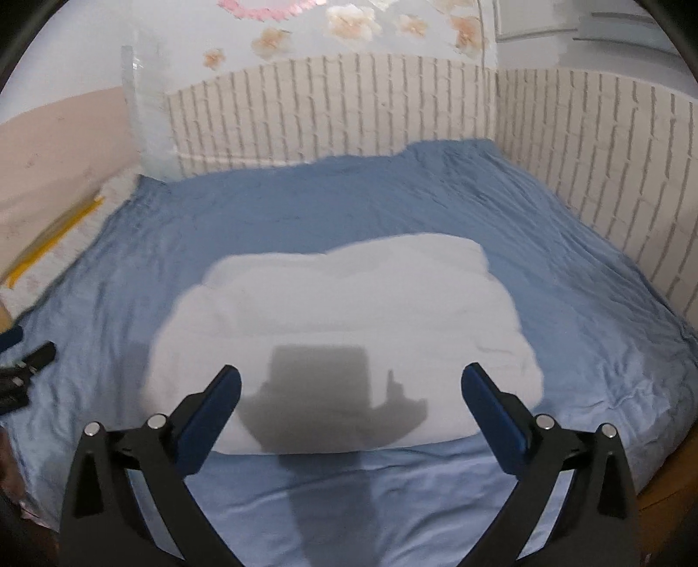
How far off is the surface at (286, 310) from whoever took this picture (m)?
0.413 metres
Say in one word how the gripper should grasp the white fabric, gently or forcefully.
Gently
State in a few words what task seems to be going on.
Folding or arranging white fabric
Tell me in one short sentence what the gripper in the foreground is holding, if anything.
The gripper is open and isn't holding anything.
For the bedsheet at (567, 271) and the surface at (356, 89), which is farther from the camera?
the surface at (356, 89)
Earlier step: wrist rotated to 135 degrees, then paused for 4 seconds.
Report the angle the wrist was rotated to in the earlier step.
135 degrees
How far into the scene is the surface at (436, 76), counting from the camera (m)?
0.959 metres
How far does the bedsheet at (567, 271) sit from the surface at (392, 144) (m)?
1.046 metres
